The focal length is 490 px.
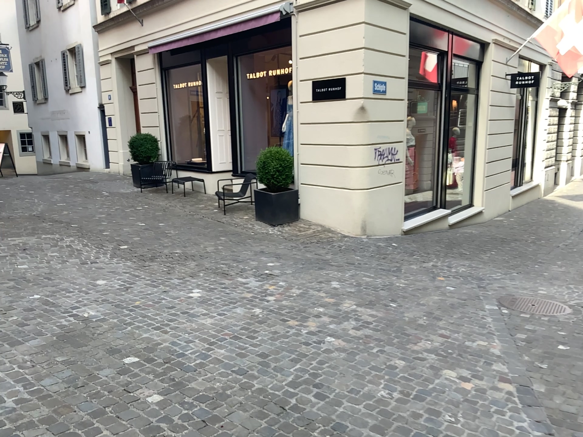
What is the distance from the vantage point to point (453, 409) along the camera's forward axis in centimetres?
287

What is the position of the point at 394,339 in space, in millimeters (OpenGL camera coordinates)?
(873, -980, -3961)

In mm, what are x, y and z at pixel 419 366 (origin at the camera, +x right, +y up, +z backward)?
(938, -1047, -3449)

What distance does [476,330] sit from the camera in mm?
4316

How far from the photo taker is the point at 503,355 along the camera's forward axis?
12.3 ft

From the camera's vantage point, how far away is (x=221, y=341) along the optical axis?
3.68 metres

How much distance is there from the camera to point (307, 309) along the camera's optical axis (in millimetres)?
4555

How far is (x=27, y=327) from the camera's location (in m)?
3.71

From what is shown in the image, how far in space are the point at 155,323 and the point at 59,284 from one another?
1.49m

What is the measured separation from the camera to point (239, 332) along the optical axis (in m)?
3.88

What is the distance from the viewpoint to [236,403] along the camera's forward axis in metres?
2.79

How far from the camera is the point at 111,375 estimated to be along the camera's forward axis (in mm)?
3033

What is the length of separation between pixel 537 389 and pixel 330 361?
136cm

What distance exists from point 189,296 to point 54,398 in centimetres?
209

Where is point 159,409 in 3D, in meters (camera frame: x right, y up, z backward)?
(-0.70, -1.05, -2.67)
